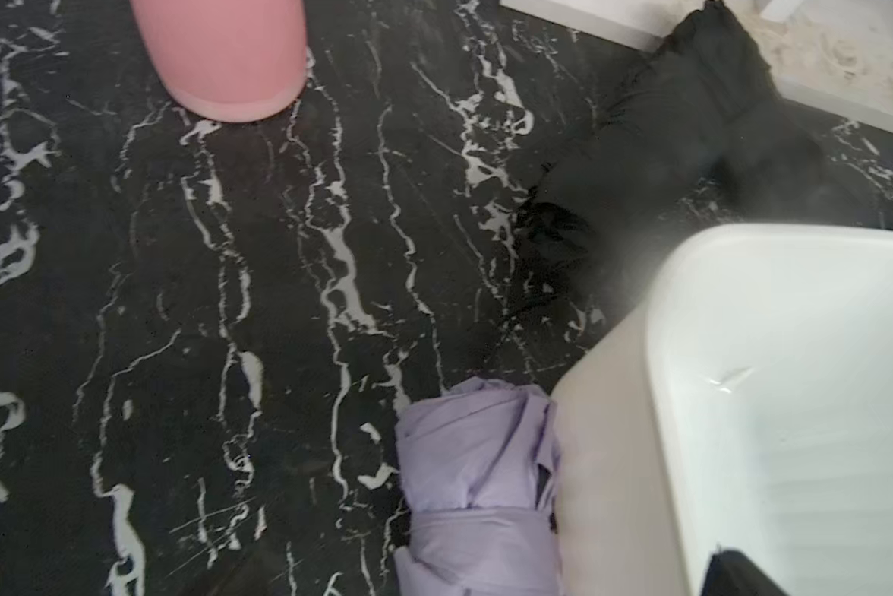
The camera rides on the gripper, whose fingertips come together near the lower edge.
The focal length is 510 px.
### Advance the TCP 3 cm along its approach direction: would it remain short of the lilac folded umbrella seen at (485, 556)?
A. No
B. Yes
B. Yes

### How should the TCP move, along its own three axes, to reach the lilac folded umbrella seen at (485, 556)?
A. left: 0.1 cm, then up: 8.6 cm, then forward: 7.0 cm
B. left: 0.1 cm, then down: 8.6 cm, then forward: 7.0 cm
B. left: 0.1 cm, then down: 8.6 cm, then forward: 7.0 cm

